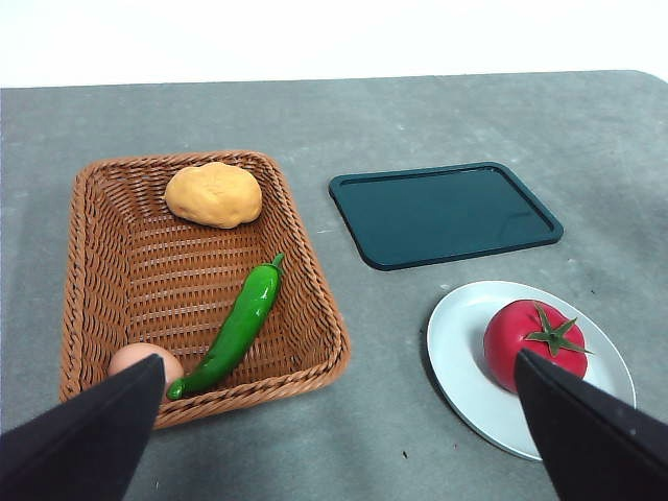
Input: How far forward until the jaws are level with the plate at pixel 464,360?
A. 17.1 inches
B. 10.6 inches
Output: B
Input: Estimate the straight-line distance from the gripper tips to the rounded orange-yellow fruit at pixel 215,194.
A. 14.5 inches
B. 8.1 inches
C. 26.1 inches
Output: A
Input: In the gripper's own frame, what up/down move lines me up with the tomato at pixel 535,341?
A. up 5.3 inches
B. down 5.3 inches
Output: B
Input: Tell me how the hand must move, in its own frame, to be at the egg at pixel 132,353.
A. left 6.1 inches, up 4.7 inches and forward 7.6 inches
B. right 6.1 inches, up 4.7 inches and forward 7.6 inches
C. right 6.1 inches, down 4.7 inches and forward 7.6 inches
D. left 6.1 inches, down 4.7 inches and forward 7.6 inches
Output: D
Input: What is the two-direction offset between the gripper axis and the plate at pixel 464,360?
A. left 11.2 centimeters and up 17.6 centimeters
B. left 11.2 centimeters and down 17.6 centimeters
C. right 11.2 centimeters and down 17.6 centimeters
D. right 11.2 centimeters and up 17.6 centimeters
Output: C
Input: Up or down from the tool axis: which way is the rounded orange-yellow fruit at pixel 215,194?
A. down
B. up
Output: A
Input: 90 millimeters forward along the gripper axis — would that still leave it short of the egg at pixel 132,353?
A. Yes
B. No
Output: A
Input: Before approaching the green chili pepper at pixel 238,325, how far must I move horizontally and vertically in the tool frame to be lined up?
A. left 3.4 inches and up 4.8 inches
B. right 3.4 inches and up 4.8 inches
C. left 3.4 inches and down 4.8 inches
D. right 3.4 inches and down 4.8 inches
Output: C
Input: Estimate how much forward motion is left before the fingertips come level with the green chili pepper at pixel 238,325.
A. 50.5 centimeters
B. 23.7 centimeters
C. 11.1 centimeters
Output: B
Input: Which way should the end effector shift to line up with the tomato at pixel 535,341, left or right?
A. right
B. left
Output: A
